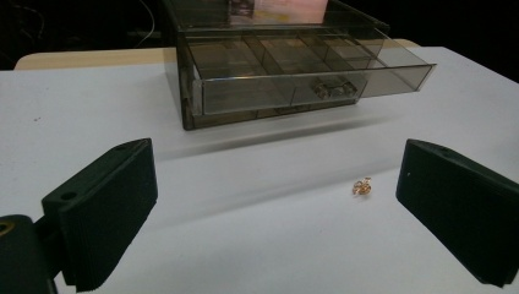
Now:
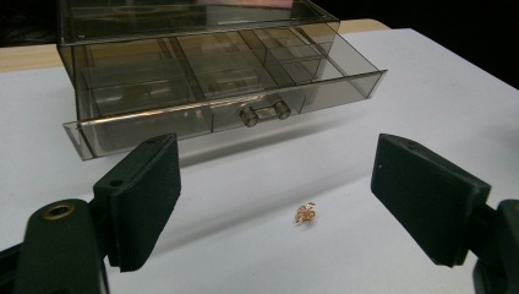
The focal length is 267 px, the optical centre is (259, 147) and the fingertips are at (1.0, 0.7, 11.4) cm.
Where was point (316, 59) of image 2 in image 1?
[366, 59]
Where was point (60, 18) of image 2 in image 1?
[171, 15]
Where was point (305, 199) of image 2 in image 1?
[361, 177]
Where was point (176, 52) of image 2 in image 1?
[255, 45]
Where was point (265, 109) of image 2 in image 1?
[335, 88]
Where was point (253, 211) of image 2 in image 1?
[315, 183]
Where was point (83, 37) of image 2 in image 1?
[192, 26]
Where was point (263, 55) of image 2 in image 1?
[324, 52]
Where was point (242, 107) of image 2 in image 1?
[318, 85]
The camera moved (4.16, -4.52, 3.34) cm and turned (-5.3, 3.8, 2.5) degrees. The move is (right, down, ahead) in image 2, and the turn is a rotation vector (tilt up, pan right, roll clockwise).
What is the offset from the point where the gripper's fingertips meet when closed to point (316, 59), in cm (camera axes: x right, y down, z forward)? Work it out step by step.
In image 1: (366, 59)
Lens distortion: small
Without the rotation = (366, 59) rotated by (5.3, -3.8, -2.5) degrees = (345, 29)
Disparity in y = 29 - 59 = -30 px
Pixels from centre = 29 - 147 = -118 px
Depth = (focal length * move down - pixels from centre * move ahead) / disparity = (267 * (-4.52) - (-118) * 3.34) / (-30) = (-1206.84 - (-394.12)) / (-30) = -812.72 / (-30) = 27.1 cm
Right of the camera = (x - centre x) * depth / focal length = (316 - 259) * 27.1 / 267 = 5.8 cm
Down from the camera = (y - centre y) * depth / focal length = (59 - 147) * 27.1 / 267 = -8.9 cm
From the fingertips = (right, down, depth) - fingertips = (5.8, -8.9, 27.1) - (1.0, 0.7, 11.4) = (4.8, -9.6, 15.7) cm
Is that point where the fingertips would close? no
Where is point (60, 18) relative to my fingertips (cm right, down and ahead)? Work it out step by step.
In image 1: (171, 15)
Lens distortion: small
Without the rotation = (171, 15) rotated by (5.3, -3.8, -2.5) degrees = (139, -17)
Disparity in x = 139 - 60 = 79 px
Pixels from centre = 139 - 259 = -120 px
Depth = (focal length * move right - pixels from centre * move ahead) / disparity = (267 * 4.16 - (-120) * 3.34) / 79 = (1110.72 - (-400.8)) / 79 = 1511.52 / 79 = 19.1 cm
Right of the camera: about -14.4 cm
Down from the camera: about -9.3 cm
From the fingertips = (right, down, depth) - fingertips = (-14.4, -9.3, 19.1) - (1.0, 0.7, 11.4) = (-15.4, -10.0, 7.7) cm
Is that point where the fingertips would close? no
